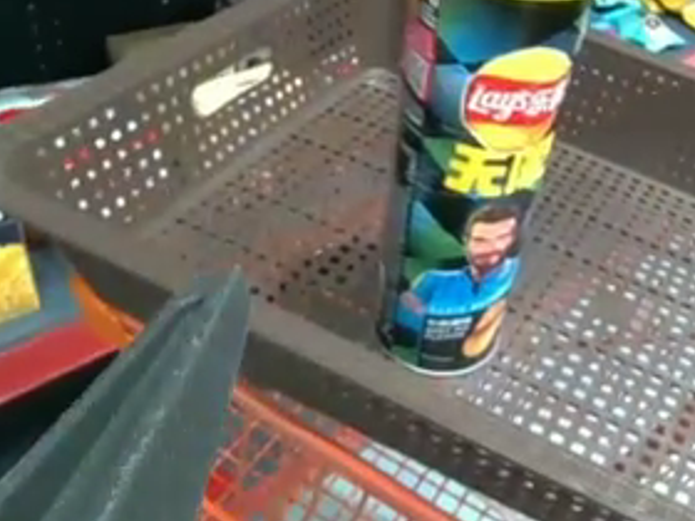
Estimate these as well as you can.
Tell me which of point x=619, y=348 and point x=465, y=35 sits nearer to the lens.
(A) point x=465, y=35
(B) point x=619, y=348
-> A
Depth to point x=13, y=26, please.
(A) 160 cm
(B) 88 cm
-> B
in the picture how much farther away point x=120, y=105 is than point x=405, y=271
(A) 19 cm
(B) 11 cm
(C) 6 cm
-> C
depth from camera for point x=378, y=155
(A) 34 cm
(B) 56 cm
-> B
